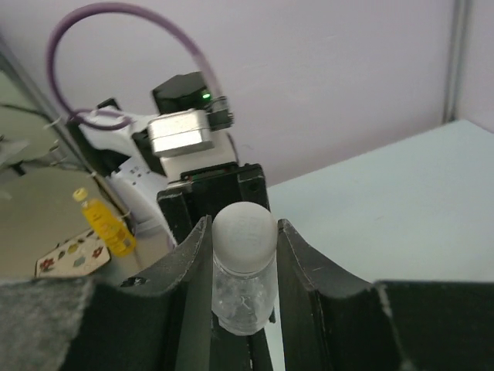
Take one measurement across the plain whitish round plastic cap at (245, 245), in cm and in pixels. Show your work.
Actual size ≈ 3.3 cm
Edges: (245, 202), (245, 273)
Size in pixels = 273 - 202 = 71 px
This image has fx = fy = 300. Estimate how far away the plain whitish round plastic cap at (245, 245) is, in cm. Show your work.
Depth = focal length * actual size / size in pixels = 300 * 3.3 / 71 = 13.9 cm
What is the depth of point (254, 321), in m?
0.162
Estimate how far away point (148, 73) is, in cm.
70.4
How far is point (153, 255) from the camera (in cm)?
81.4
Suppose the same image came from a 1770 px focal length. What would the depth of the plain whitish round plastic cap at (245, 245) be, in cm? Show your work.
Depth = focal length * actual size / size in pixels = 1770 * 3.3 / 71 = 82.3 cm
